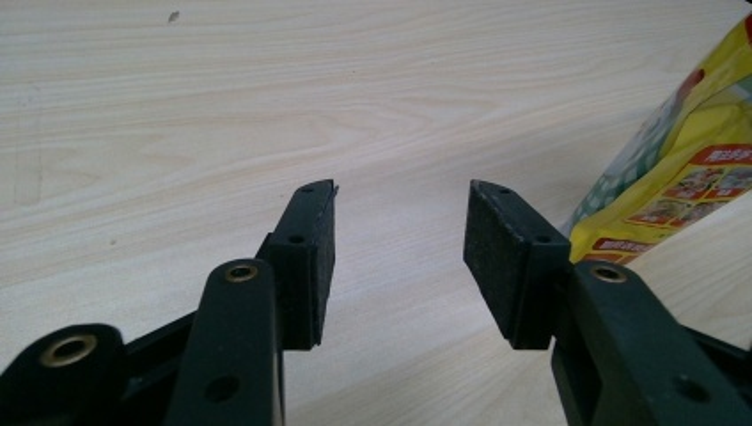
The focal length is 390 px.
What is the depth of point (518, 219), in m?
0.087
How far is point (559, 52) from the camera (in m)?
0.334
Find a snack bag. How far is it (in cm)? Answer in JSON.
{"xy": [678, 173], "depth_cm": 11.0}
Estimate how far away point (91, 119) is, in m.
0.198
